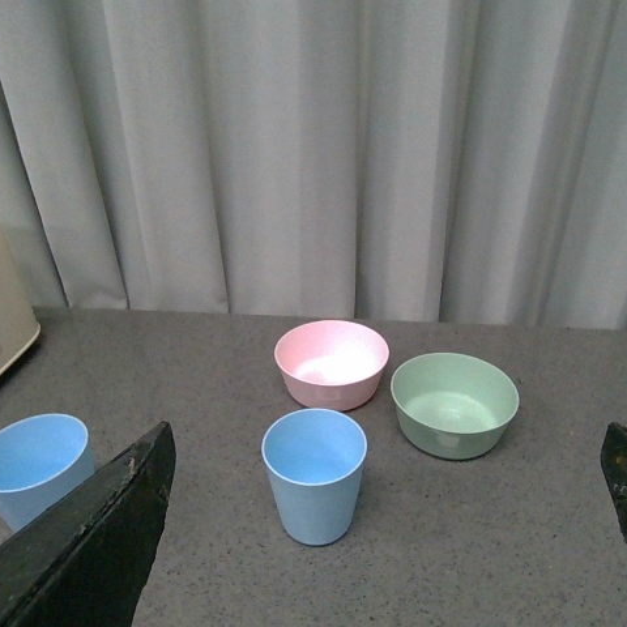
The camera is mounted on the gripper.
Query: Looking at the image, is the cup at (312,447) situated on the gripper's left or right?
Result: Left!
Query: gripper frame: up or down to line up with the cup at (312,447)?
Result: It's down in the gripper's frame.
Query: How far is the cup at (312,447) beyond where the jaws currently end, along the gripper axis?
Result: I'd say 0.241 m.
